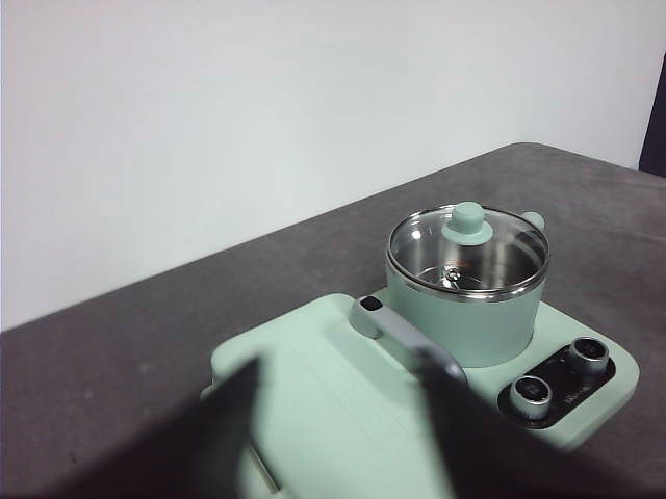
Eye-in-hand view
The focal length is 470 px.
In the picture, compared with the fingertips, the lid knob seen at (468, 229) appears higher.
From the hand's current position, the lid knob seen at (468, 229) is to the right.
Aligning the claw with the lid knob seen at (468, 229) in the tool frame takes 0.121 m right and 0.068 m down.
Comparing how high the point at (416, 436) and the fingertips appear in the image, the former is lower.
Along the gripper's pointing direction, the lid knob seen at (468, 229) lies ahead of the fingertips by 0.324 m.
